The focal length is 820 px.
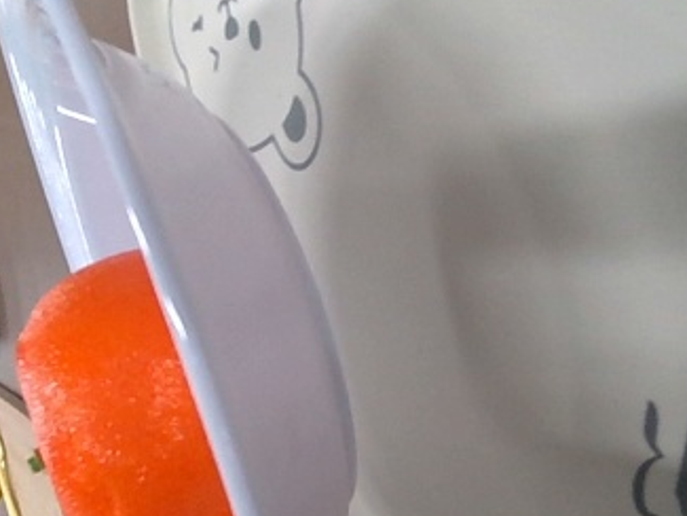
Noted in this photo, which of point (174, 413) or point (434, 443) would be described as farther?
point (434, 443)

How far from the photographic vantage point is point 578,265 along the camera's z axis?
19.9 cm

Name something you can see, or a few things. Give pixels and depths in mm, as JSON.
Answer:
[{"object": "orange", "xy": [108, 411], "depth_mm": 160}]

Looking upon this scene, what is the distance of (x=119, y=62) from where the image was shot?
14.3cm

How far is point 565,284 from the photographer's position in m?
0.203

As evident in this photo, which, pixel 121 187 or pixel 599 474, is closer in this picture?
pixel 121 187

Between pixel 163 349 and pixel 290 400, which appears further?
pixel 163 349

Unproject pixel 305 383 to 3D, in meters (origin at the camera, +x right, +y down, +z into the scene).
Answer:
(-0.006, 0.022, 0.139)

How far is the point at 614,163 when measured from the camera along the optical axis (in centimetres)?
18.5

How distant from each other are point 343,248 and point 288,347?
14.8 cm

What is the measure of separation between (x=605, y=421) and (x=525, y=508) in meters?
0.045

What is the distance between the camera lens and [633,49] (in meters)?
0.176

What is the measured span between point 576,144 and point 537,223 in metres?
0.023

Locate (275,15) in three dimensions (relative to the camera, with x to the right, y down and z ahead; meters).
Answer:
(-0.023, -0.084, 0.290)

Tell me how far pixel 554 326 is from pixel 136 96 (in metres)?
0.123

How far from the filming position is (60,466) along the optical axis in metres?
0.166

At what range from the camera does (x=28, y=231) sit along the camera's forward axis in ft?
2.276

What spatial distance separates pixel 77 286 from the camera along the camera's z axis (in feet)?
0.584
